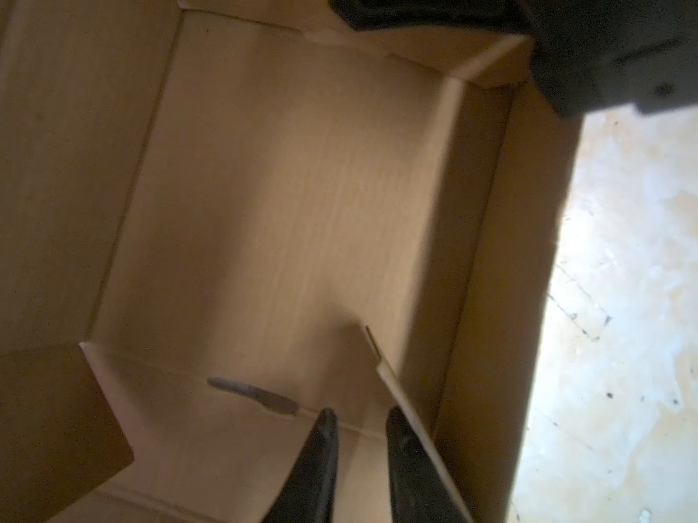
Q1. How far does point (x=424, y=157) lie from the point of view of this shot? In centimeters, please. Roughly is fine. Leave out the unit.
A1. 12

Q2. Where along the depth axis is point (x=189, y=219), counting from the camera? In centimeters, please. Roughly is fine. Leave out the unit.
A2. 13

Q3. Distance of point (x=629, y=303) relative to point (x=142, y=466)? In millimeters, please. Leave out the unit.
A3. 223

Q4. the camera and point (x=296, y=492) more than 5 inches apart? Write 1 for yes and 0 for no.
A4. 0

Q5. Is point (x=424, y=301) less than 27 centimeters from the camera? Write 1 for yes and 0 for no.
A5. 1

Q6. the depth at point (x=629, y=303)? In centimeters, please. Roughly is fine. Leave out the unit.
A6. 12

